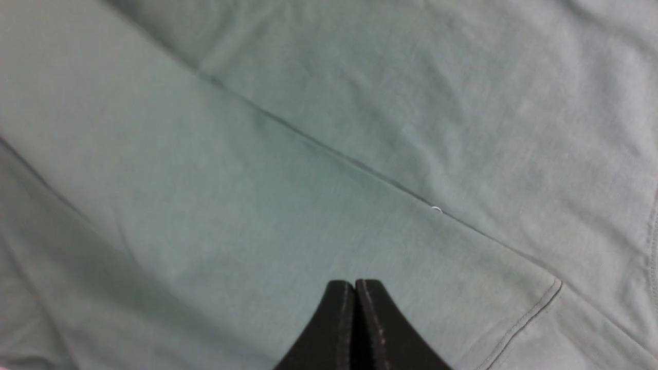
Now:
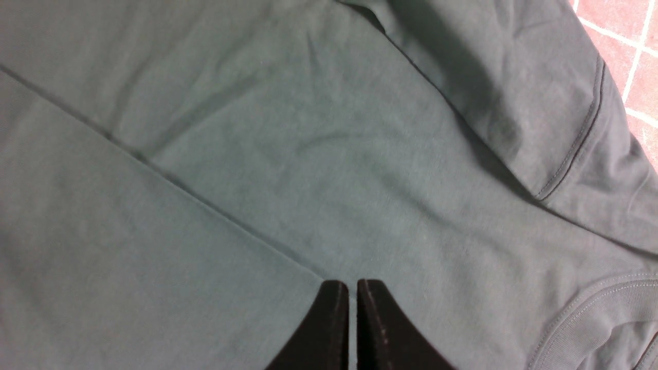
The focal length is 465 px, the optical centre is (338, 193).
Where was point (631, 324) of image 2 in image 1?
out of view
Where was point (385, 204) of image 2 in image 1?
out of view
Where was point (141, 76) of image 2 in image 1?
out of view
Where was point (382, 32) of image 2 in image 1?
out of view
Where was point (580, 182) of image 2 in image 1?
out of view
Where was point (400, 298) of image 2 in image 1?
[534, 89]
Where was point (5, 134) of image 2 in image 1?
out of view
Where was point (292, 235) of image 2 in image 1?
[433, 15]
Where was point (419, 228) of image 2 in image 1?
[559, 23]
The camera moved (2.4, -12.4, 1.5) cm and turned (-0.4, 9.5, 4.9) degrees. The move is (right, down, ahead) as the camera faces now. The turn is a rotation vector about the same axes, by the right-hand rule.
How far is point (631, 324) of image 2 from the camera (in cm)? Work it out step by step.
Same point in image 1: out of view, so can't triangulate
Depth by eye ≈ 28.1 cm
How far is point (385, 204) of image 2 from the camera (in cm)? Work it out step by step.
Same point in image 1: out of view, so can't triangulate
Depth by eye ≈ 25.5 cm
